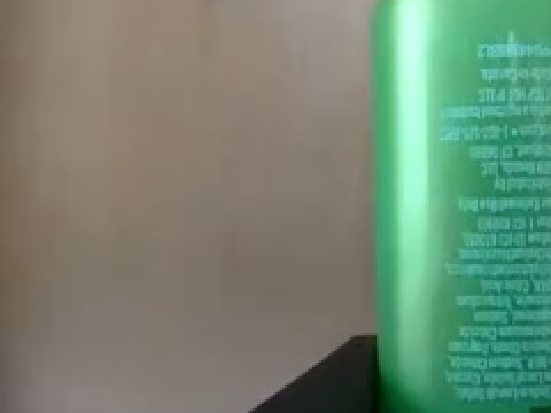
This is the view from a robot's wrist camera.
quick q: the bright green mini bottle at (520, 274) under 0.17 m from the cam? yes
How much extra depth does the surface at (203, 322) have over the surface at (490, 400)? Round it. Around 0.05 m deeper.
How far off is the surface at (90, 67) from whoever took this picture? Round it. Looks like 0.14 m.
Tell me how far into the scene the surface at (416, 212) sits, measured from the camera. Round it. The depth is 0.09 m.
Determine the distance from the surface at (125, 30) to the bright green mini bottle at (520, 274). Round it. 0.08 m
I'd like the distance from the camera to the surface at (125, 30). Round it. I'd estimate 0.14 m.
